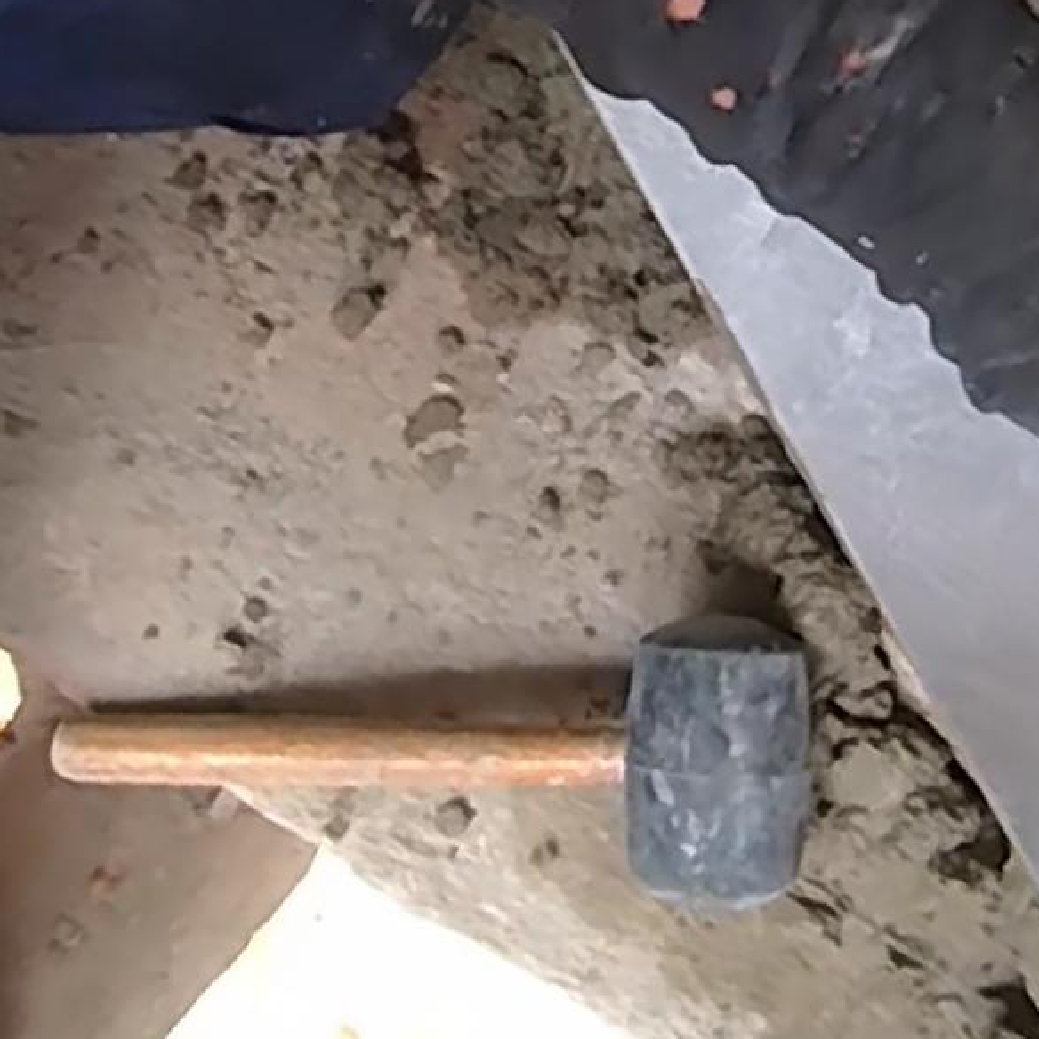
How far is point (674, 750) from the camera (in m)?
0.505
